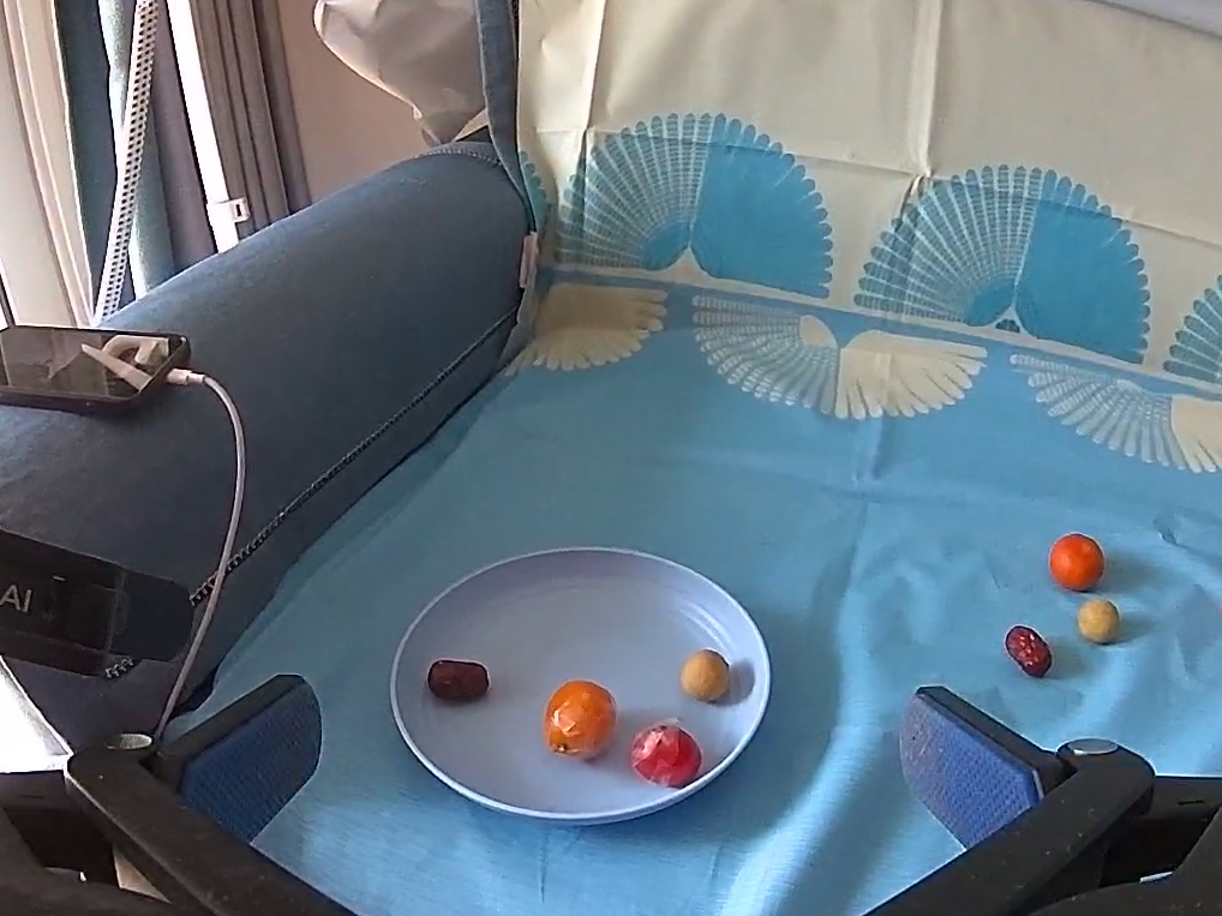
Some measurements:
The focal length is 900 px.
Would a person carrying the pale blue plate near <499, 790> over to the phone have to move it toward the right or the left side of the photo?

Left.

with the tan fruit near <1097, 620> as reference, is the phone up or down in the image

Up.

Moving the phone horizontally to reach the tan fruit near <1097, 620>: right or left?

Right.

